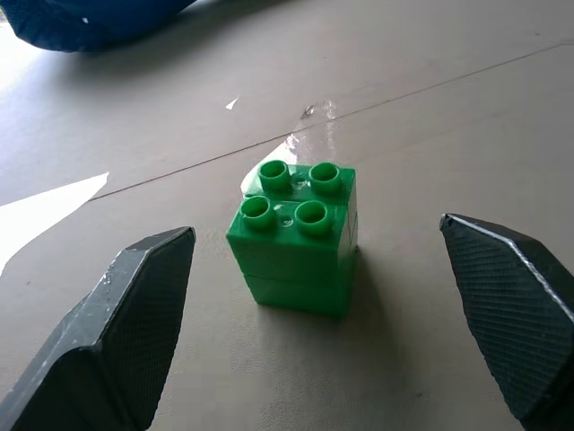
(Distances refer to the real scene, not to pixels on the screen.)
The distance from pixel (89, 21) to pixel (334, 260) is 33.0cm.
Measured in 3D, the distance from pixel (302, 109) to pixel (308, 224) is 14.9cm.
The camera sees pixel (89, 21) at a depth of 30.4cm.
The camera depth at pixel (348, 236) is 11.4cm.
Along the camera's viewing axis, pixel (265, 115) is 23.4cm out.
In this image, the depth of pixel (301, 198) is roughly 11.0cm.
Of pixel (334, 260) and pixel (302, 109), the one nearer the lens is pixel (334, 260).
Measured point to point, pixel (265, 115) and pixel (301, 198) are 14.0cm apart.
